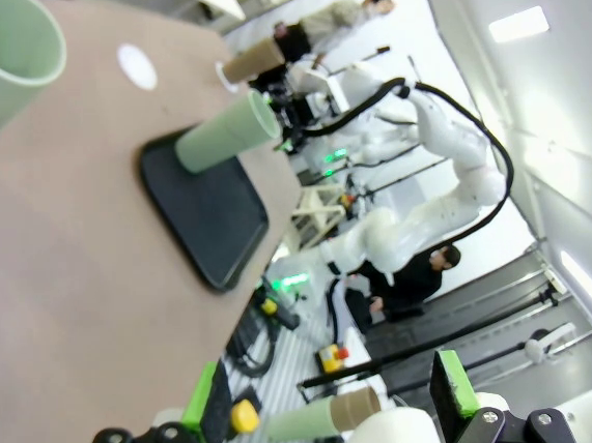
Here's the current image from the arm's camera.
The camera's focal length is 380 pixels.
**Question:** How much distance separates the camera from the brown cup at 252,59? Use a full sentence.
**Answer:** The distance from the camera to the brown cup at 252,59 comes out to 0.93 metres.

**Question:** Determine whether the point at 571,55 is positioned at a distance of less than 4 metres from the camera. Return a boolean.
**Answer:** True

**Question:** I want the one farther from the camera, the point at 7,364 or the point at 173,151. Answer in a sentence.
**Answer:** Of the pair the point at 7,364 and the point at 173,151, the one farther out is the point at 173,151.

